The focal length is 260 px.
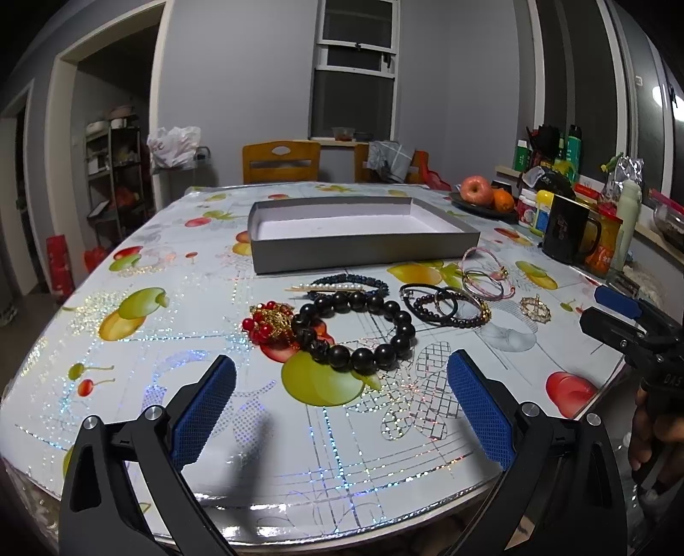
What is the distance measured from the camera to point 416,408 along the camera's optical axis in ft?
0.45

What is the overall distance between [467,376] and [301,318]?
0.408ft

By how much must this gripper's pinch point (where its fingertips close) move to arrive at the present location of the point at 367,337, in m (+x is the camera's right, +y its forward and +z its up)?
(0.019, 0.062, -0.006)

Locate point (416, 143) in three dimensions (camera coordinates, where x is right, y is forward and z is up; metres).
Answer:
(0.472, 1.472, 0.891)

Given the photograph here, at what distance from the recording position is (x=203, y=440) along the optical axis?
0.237 feet

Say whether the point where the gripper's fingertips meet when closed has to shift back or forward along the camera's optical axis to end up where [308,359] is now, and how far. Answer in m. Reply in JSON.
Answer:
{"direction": "forward", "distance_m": 0.039}

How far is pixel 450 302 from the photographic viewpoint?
24.0cm

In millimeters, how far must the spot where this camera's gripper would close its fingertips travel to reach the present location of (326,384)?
35

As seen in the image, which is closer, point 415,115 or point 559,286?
point 559,286

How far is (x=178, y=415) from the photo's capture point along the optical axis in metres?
0.07

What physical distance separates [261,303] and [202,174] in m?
1.47

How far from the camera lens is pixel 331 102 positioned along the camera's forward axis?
1.32 meters

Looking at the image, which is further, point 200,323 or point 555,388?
point 200,323

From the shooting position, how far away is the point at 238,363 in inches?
6.32

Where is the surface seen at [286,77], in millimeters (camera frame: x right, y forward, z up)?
(-315, 1120, 1149)

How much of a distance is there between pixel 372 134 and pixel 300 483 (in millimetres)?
1725

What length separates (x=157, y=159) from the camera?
972 mm

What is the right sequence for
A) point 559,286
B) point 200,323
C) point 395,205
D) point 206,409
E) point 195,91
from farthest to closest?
point 195,91 → point 395,205 → point 559,286 → point 200,323 → point 206,409

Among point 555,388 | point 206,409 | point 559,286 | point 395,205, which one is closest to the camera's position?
point 206,409

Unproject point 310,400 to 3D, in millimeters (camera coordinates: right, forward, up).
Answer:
(-18, 140, -68)

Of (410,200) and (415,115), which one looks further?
(415,115)

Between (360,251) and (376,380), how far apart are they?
159 mm

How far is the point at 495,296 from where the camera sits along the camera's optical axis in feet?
0.81

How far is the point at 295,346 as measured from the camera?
17.9 cm

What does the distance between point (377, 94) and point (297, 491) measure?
1802mm

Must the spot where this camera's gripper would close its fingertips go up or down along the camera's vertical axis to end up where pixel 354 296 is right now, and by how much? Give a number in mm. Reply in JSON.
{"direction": "up", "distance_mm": 24}

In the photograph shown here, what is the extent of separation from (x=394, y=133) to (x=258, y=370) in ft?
5.53
